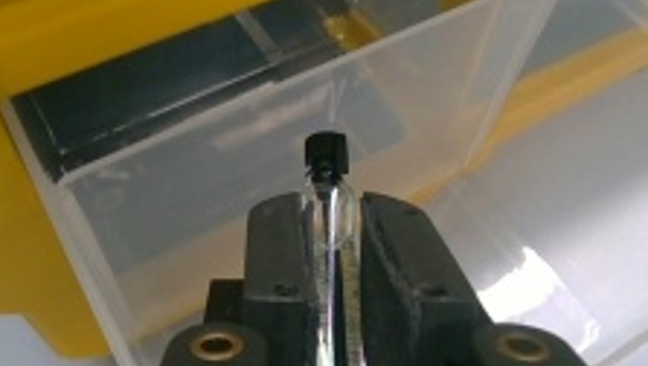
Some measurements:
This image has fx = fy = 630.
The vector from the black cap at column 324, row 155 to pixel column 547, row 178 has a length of 16 centimeters.
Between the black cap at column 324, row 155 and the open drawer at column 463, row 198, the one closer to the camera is the black cap.
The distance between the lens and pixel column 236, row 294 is 9 centimeters.
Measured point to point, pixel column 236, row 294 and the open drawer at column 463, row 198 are 15 centimeters apart.
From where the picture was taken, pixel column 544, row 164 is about 24 centimeters away.
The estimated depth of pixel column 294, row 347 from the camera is 8 centimeters.
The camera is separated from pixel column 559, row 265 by 22 centimeters.
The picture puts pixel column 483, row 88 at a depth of 17 centimeters.
